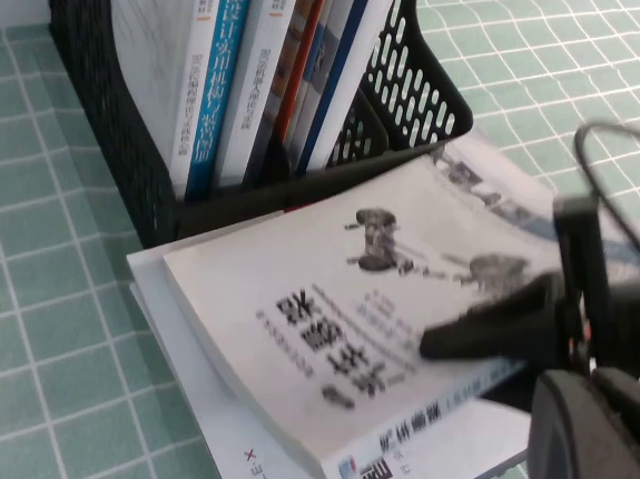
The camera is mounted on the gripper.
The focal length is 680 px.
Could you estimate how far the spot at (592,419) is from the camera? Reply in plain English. Along the camera's viewing axis, the spot at (592,419) is 4 in out.
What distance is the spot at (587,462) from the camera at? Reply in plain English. By my estimate, the spot at (587,462) is 3 in from the camera.
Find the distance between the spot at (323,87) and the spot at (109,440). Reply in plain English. The 3D distance between the spot at (323,87) and the spot at (109,440) comes to 10 in.
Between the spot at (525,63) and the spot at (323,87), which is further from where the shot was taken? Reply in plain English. In this photo, of the spot at (323,87) and the spot at (525,63), the more distant one is the spot at (525,63).
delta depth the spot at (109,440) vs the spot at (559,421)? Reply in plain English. Depth-wise, the spot at (109,440) exceeds the spot at (559,421) by 13 in.
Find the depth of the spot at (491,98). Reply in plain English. Relative to the camera, the spot at (491,98) sits at a depth of 29 in.
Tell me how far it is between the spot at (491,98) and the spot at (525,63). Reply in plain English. The segment joining the spot at (491,98) and the spot at (525,63) has a length of 4 in.
